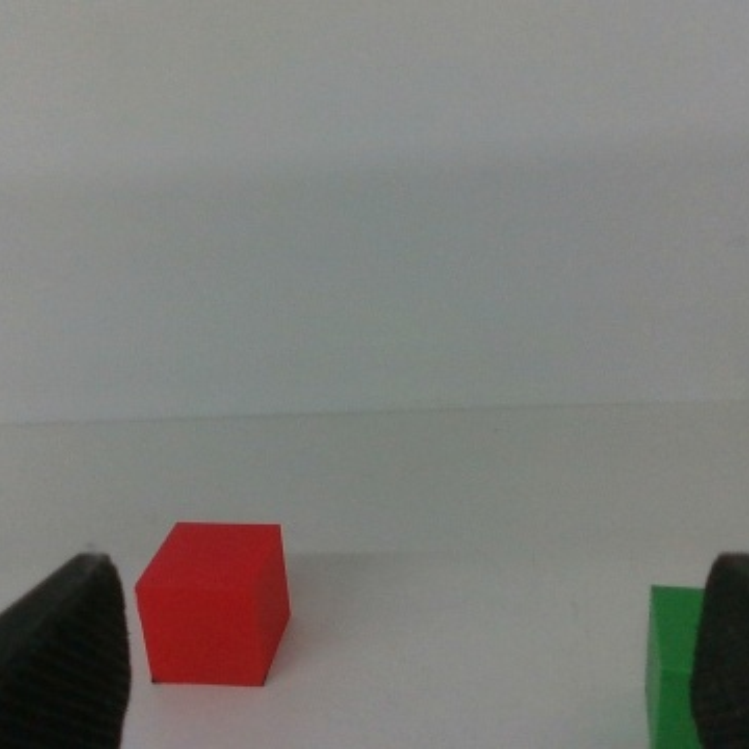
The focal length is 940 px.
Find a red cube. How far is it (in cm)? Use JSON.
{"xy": [211, 585], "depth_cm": 38.7}
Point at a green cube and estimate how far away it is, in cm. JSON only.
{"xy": [675, 602], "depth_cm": 34.9}
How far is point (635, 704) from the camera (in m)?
0.38
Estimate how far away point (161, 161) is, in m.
0.59
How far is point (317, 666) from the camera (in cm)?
40.8
